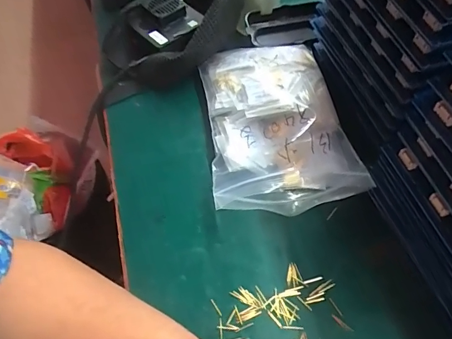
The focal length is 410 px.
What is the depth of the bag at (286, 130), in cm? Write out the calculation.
Opposite edges: (212, 182), (374, 182)
Real size ≈ 16.5 cm
Apparent size = 374 - 212 = 162 px
Depth = focal length * real size / apparent size = 410 * 16.5 / 162 = 41.8 cm
